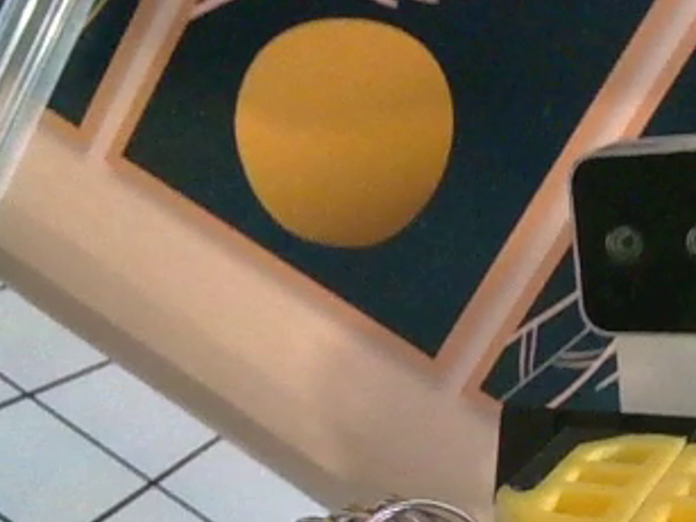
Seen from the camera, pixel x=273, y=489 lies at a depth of 25.5 in.
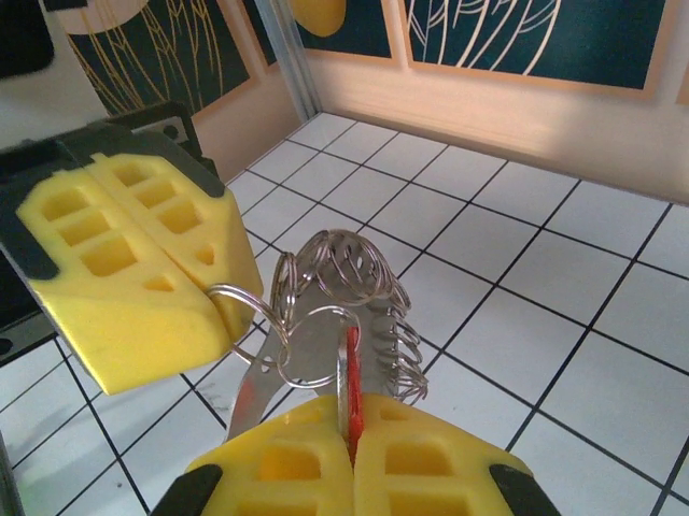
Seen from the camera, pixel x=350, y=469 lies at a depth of 2.5 in.
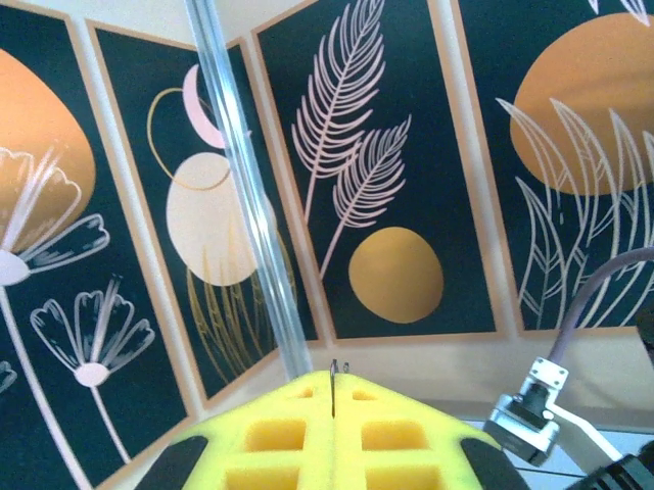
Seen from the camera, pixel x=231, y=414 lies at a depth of 2.8 in.
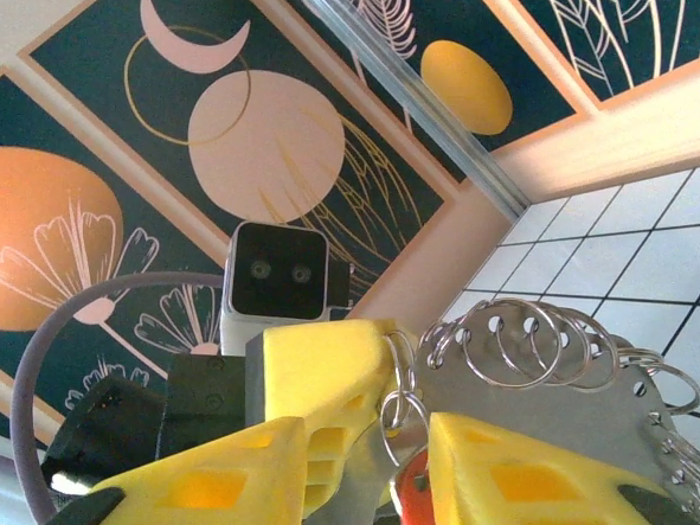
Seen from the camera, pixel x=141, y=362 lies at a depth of 27.7 in.
